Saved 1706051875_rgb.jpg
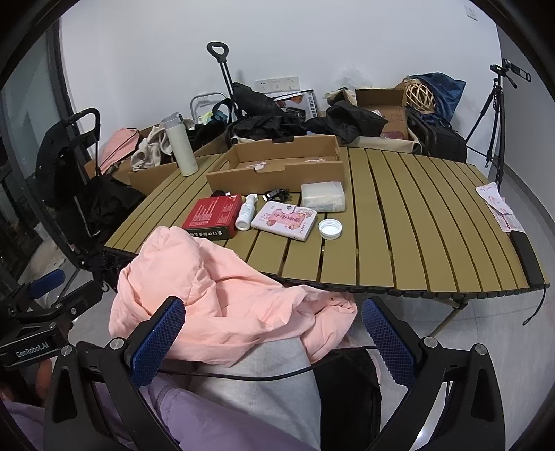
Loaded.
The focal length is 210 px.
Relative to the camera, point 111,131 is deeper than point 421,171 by 77.8 centimetres.
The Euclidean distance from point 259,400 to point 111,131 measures 204.0 centimetres.
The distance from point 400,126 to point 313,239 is 69.8 centimetres.
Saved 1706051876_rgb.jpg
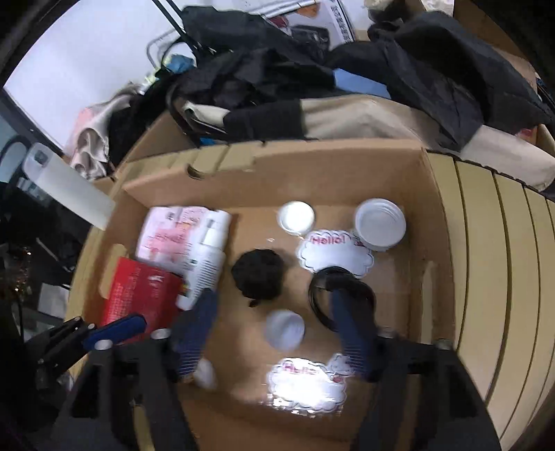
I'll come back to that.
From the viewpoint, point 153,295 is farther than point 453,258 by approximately 8.8 centimetres.
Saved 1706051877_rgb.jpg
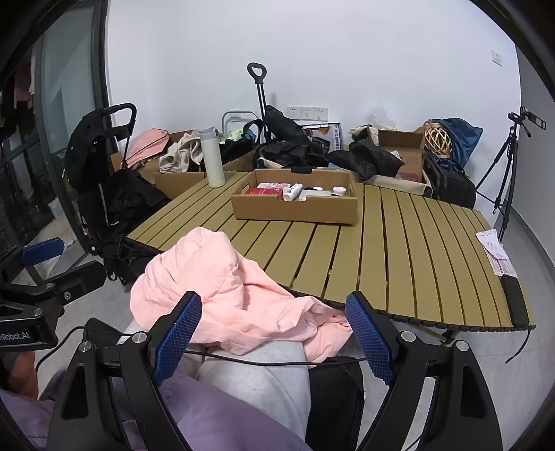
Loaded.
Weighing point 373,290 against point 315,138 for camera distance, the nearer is point 373,290.
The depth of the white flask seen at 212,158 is 69.8 centimetres.
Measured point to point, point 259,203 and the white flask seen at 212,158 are 31.8 centimetres apart.
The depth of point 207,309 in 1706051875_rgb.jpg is 23.4 centimetres.
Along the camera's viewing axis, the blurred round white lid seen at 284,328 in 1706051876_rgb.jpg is 14.7 centimetres out.
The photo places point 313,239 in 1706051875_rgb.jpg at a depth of 36.4 centimetres.
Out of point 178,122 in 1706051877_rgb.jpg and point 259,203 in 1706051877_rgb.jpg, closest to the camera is point 259,203 in 1706051877_rgb.jpg.
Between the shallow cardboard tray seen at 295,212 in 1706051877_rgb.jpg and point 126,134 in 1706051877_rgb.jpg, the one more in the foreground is the shallow cardboard tray seen at 295,212 in 1706051877_rgb.jpg.
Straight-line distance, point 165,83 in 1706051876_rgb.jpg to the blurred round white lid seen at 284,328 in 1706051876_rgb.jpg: 63.1 centimetres.
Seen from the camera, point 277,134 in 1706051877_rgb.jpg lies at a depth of 103.6 centimetres.
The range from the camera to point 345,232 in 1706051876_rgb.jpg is 16.6 centimetres.
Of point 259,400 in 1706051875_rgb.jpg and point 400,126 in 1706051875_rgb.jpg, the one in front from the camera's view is point 259,400 in 1706051875_rgb.jpg.
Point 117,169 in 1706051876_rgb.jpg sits 42.5 centimetres from the camera.
